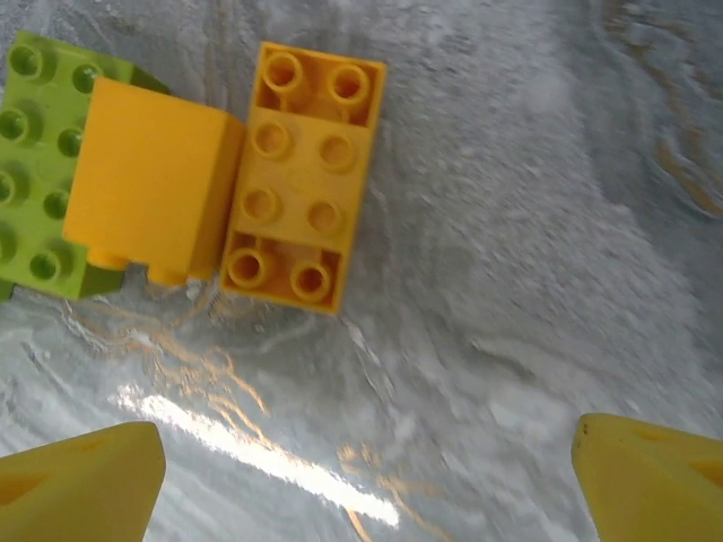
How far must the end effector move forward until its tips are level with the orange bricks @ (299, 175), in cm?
~3.9 centimetres
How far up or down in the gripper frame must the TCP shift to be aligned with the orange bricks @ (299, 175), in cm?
Up by 4.7 centimetres
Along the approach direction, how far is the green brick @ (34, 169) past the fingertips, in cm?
~4.4 centimetres
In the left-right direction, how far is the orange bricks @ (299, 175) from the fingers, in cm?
Left by 1.7 centimetres
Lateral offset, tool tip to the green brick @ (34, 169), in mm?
Left by 86 millimetres
